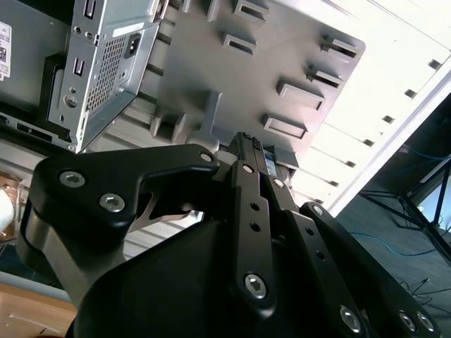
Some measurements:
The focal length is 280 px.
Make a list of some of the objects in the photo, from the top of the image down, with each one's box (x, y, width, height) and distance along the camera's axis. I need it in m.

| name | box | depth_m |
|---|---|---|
| metal computer case | [0, 0, 167, 152] | 0.185 |
| black metal stand | [359, 161, 92, 105] | 1.207 |

